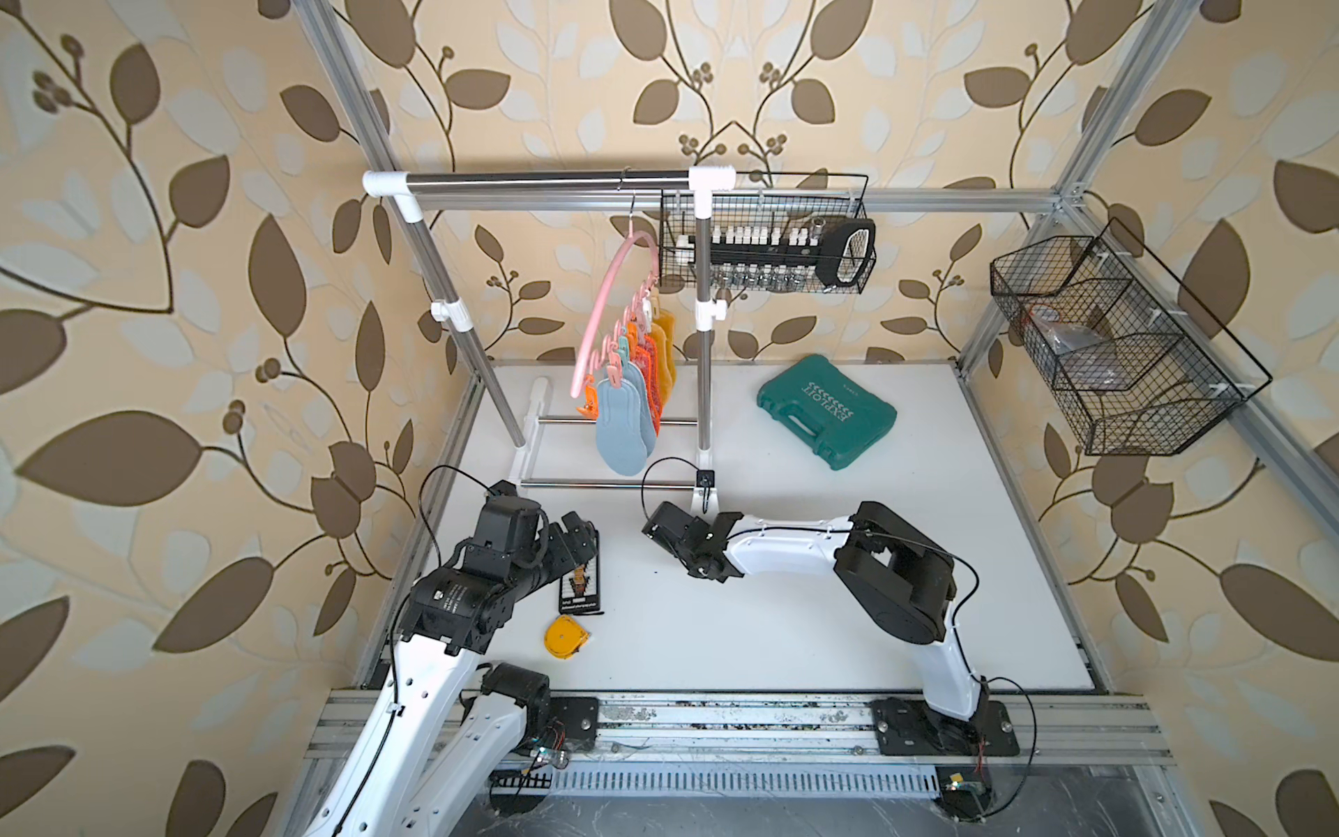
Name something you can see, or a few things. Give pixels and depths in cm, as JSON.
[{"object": "yellow tape measure", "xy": [563, 638], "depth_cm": 82.4}]
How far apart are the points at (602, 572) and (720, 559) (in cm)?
33.0
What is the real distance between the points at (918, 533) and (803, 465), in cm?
50.5
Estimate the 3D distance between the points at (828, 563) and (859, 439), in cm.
55.0
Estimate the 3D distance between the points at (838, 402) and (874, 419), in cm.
8.4
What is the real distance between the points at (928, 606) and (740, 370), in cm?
78.5
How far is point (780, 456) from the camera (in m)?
1.06
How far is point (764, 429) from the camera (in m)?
1.11
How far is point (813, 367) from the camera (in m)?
1.17
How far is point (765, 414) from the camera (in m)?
1.12
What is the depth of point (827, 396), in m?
1.09
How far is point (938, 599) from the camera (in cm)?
51.8
